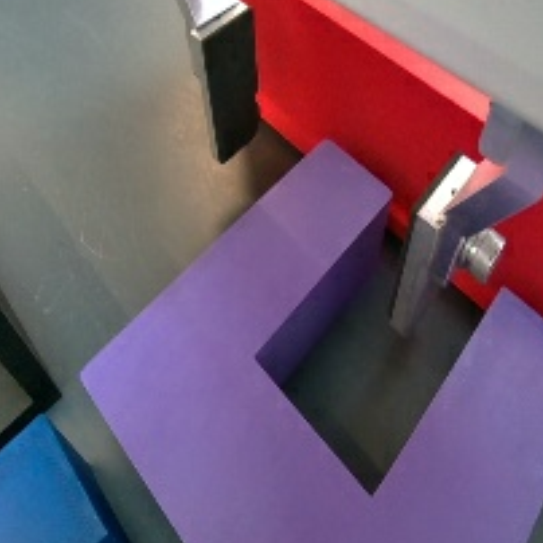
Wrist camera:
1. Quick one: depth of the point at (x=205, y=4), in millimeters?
145 millimeters from the camera.
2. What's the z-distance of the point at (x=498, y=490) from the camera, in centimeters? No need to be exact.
Roughly 9 centimeters.
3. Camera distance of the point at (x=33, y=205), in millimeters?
The depth is 178 millimeters.
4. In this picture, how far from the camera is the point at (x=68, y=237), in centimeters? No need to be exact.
Looks like 17 centimeters.
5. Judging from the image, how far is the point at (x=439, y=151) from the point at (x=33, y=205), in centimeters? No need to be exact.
Around 16 centimeters, point to point.
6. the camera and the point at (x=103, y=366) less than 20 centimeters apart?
yes
